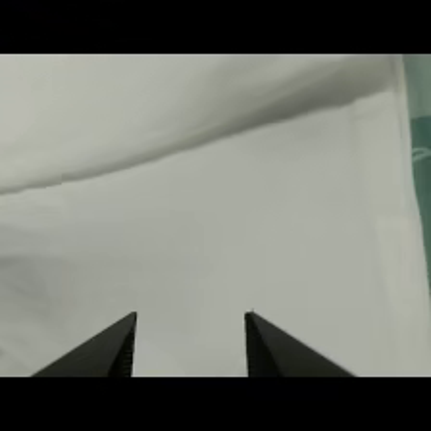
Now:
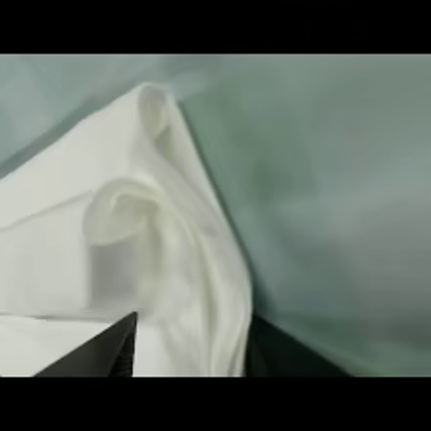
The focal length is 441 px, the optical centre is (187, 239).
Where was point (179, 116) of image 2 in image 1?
out of view
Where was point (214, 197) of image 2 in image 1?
out of view
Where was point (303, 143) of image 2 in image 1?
out of view
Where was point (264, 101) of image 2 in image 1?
out of view
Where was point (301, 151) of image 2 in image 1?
out of view
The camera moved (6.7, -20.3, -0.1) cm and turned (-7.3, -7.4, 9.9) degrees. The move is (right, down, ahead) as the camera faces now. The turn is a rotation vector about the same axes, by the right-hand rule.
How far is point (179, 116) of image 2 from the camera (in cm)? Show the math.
Match in image 1: out of view, so can't triangulate
Depth ≈ 16.0 cm
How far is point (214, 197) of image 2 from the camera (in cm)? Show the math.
Match in image 1: out of view, so can't triangulate
Depth ≈ 16.6 cm
